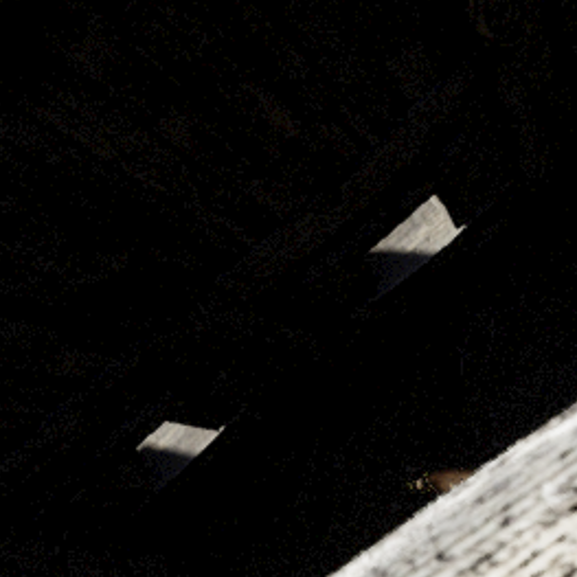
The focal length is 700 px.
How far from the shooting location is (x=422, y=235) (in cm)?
548

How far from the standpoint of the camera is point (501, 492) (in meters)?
0.43

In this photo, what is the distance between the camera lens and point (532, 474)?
0.42 meters

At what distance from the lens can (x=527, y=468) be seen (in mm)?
422
